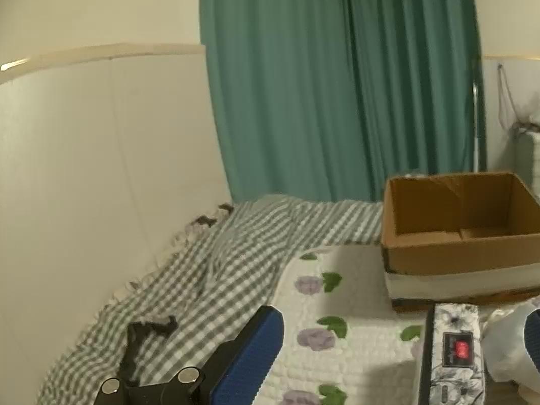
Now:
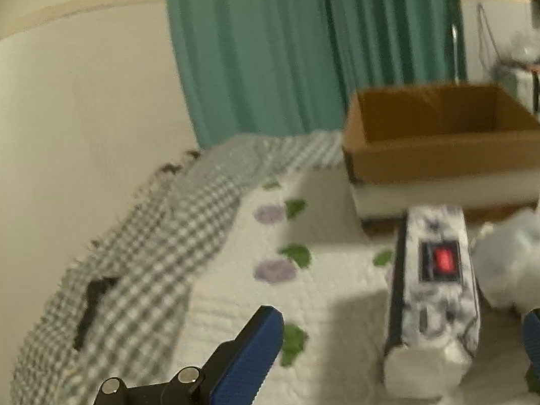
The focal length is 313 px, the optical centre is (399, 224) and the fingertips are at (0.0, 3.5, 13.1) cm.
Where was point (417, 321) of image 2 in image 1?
[440, 395]
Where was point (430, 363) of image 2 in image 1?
out of view
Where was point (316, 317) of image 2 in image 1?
[353, 381]
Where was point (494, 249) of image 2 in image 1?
[501, 337]
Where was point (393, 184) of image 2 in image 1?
[421, 275]
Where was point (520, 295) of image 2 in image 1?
[517, 375]
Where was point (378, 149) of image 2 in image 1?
[409, 244]
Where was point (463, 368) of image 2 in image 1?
out of view
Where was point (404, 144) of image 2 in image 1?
[433, 243]
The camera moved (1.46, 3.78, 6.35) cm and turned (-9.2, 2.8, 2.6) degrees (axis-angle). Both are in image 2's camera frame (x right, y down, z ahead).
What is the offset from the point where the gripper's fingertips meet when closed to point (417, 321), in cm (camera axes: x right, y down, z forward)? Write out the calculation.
In image 1: (440, 395)
Lens distortion: too large to triangulate
Estimated depth ≈ 15.3 cm
Right of the camera ≈ 0.9 cm
Down from the camera ≈ 4.9 cm
Offset = (right, down, depth) − fingertips = (0.9, 4.9, 15.3) − (0.0, 3.5, 13.1) = (0.9, 1.4, 2.2) cm
Between the fingers? no
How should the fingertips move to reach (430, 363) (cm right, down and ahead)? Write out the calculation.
In image 1: out of view, so can't triangulate
Estimated depth ≈ 15.2 cm
Right of the camera ≈ 1.6 cm
Down from the camera ≈ 7.3 cm
Offset = (right, down, depth) − fingertips = (1.6, 7.3, 15.2) − (0.0, 3.5, 13.1) = (1.6, 3.8, 2.1) cm
Between the fingers? no
